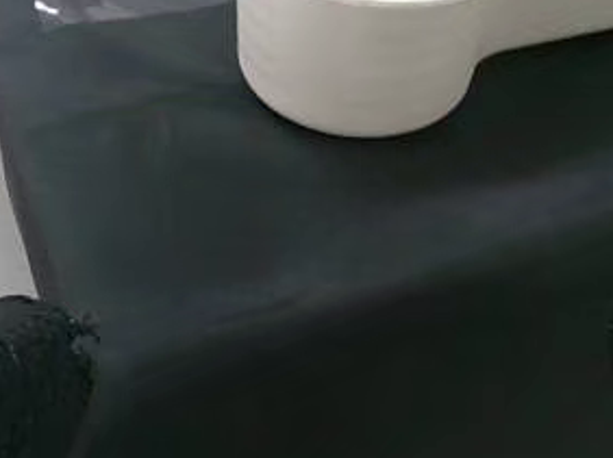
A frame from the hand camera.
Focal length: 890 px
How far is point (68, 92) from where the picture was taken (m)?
0.236 m or so.
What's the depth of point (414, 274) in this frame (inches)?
It's roughly 8.2 in from the lens.
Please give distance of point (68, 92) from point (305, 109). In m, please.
I'd say 0.064 m.
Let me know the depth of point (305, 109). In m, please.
Depth: 0.226 m.
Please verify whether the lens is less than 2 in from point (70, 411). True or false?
False
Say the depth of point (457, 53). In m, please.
I'd say 0.211 m.
